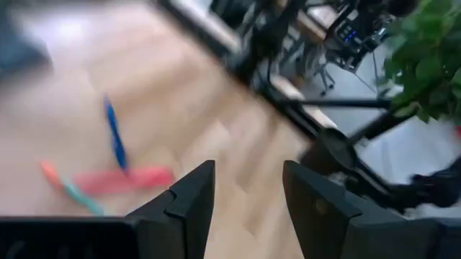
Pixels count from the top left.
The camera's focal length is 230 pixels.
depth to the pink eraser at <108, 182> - 34 cm
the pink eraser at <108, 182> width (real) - 3 cm
